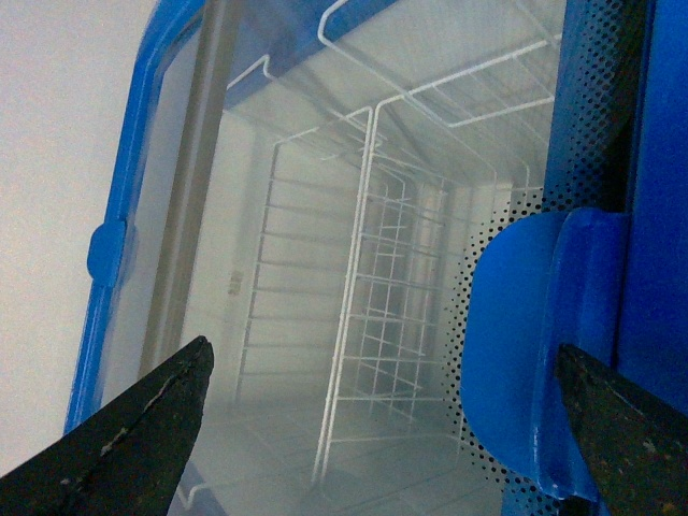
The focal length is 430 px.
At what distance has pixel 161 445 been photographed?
7.8 cm

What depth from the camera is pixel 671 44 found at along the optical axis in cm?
10.9

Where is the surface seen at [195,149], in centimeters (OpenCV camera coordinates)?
(-10.2, -7.9, 29.5)

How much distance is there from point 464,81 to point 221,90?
194mm

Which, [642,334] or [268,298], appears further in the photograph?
[268,298]

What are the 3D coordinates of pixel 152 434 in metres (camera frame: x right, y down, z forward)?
(-0.034, 0.030, 0.075)

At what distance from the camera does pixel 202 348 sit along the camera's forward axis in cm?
9.5

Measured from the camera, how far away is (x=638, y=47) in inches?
4.82

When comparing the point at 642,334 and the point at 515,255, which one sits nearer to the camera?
the point at 642,334

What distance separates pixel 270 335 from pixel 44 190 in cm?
33.4

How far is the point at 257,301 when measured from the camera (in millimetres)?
607

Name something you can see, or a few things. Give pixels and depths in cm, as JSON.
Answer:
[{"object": "handle", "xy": [527, 366], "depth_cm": 11.1}]

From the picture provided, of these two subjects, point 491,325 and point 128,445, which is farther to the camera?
point 491,325

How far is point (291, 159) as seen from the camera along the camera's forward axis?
2.063ft

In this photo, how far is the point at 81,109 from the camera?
1.727ft

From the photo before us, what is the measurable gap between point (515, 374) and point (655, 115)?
7.5 centimetres

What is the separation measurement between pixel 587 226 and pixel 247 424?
0.511 meters

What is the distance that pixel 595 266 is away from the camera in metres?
0.109
